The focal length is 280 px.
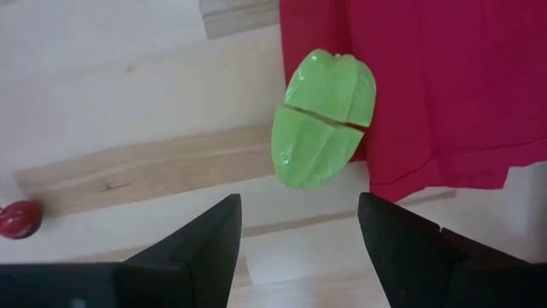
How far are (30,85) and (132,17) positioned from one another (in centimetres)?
7.7

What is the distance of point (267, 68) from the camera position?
0.164 meters

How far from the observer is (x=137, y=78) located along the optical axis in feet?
0.541

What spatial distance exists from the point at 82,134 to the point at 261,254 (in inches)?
5.73

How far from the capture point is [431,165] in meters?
0.164

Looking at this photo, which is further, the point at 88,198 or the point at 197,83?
the point at 88,198

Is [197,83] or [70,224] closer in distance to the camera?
[197,83]

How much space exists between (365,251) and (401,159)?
82mm

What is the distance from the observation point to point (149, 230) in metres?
0.198

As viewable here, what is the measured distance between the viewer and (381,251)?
0.087 meters

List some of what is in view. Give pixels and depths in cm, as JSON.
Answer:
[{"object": "cherry", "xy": [17, 219], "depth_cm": 17.4}, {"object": "red cloth", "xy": [427, 85], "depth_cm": 15.1}]

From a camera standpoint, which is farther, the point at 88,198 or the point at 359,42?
the point at 88,198

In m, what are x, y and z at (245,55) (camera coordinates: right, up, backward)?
(-0.017, 0.058, -0.161)

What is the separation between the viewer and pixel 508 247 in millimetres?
206

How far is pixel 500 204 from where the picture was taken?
0.194 meters

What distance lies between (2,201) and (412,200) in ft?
0.935

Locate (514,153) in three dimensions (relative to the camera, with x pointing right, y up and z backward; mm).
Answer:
(140, 1, -158)

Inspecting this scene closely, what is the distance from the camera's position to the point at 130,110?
171 mm
